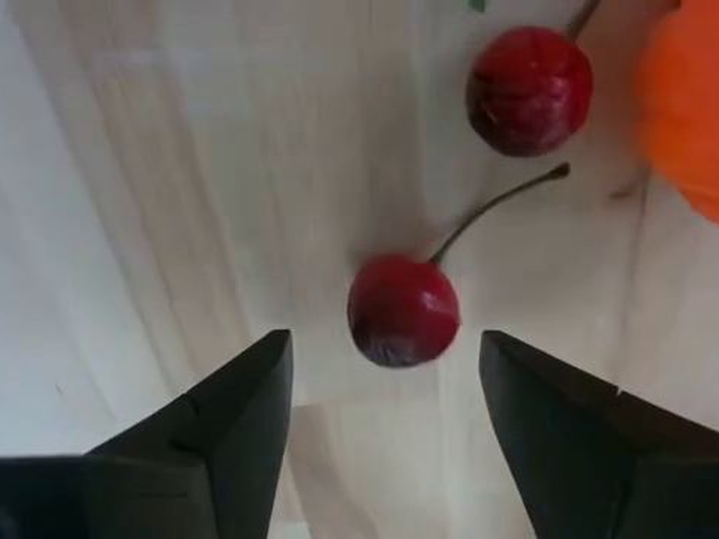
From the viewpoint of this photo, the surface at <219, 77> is 3.5 inches away.
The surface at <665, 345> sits 4.5 inches from the camera.
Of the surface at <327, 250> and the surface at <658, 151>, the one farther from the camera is the surface at <327, 250>.
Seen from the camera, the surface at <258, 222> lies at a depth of 4.0 inches.
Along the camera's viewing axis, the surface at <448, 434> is 5.1 inches out.
